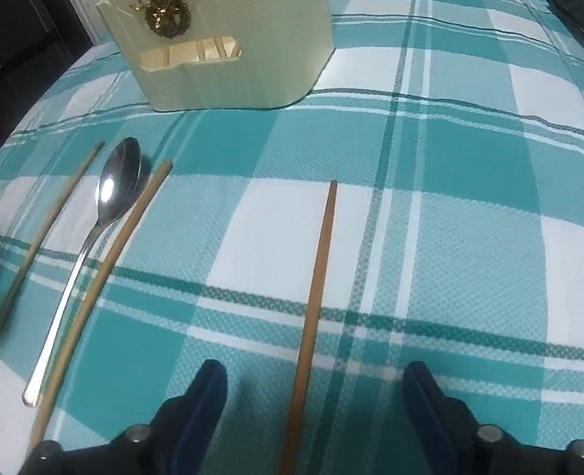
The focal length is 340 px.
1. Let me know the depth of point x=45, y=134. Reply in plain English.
Roughly 34.8 cm.
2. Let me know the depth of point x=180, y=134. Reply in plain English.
Roughly 25.4 cm.
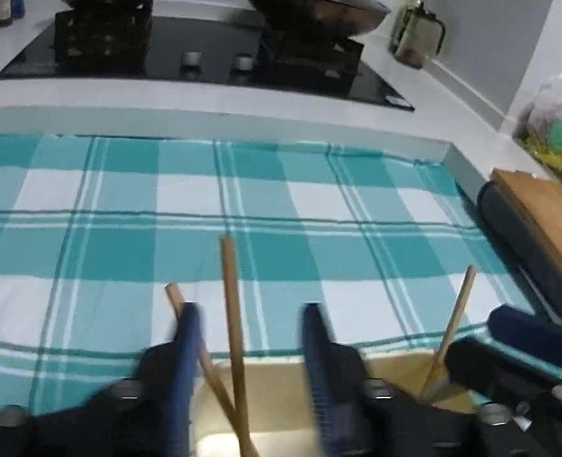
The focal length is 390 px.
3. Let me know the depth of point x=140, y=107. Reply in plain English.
Roughly 48.4 cm.
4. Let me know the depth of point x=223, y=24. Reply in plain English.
Roughly 86.9 cm.
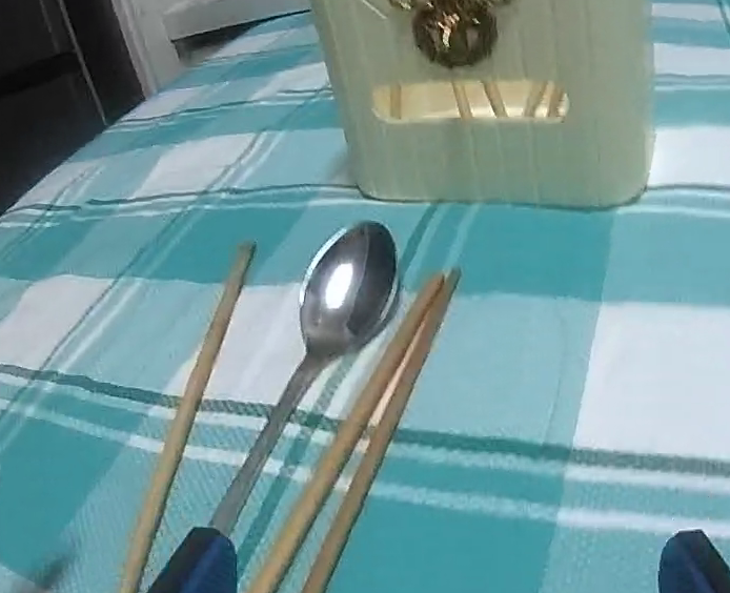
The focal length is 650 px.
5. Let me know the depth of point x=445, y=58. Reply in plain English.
Roughly 27.6 cm.
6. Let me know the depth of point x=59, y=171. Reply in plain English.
Roughly 56.5 cm.
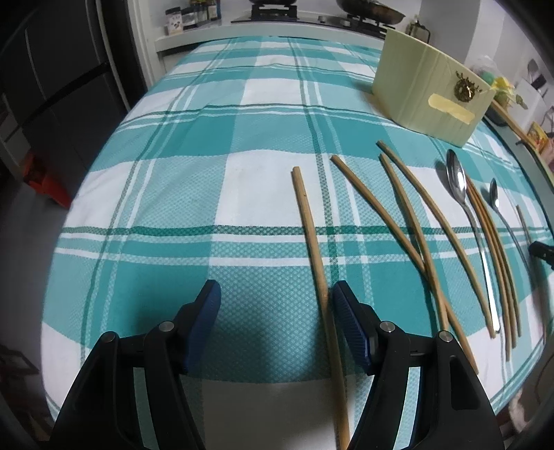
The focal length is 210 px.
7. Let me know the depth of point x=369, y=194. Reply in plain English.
Roughly 15.6 cm.
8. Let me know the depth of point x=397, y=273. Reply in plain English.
Roughly 12.7 cm.
